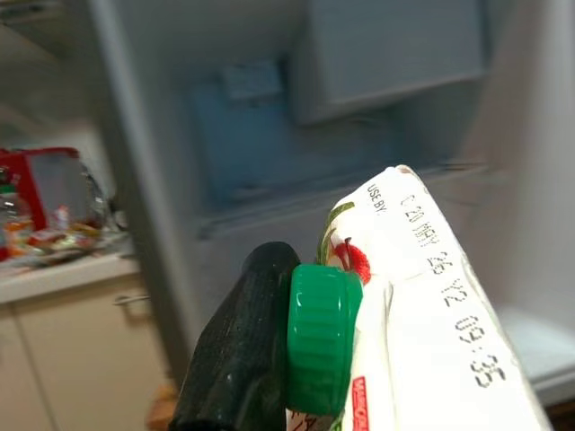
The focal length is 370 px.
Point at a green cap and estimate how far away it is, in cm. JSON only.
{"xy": [326, 294], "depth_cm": 6.8}
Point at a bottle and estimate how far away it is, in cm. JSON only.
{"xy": [16, 224], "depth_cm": 78.1}
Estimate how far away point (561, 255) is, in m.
0.342
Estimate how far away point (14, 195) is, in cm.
80.0
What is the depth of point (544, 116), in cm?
32.4
